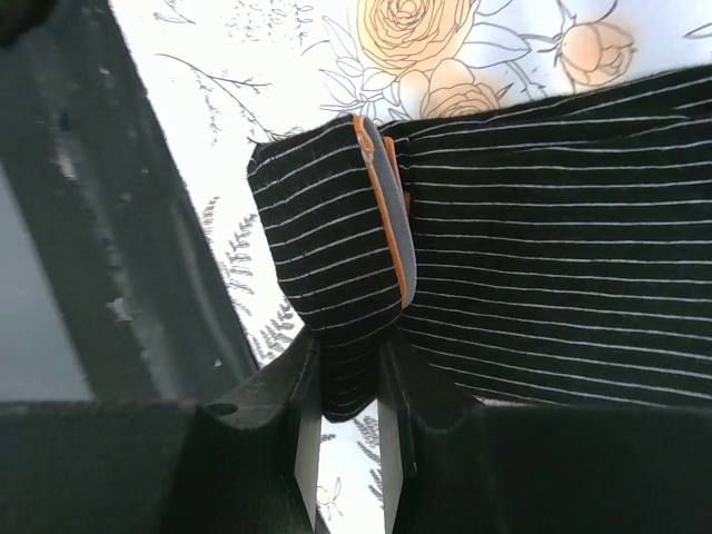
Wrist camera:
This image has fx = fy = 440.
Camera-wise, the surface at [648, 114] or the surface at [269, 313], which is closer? the surface at [648, 114]
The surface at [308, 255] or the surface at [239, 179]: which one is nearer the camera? the surface at [308, 255]
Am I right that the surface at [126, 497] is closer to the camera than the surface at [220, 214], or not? yes
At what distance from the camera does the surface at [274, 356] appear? 185 mm
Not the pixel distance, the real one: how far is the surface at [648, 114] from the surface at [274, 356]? 153 mm
